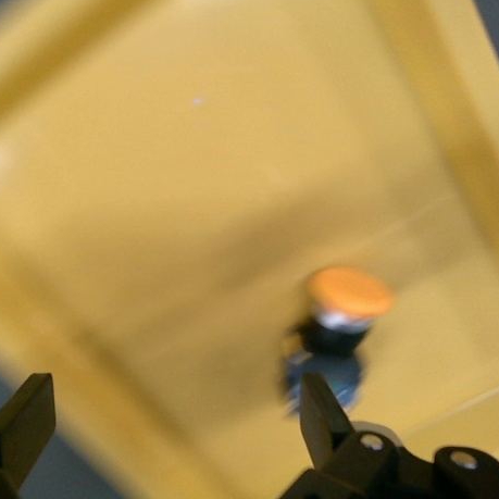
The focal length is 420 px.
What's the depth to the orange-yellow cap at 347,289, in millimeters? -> About 205 millimeters.
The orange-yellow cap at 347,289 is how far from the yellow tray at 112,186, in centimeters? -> Around 12.8 centimeters.
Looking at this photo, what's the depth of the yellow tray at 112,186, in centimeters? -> Close to 21.4 centimeters.
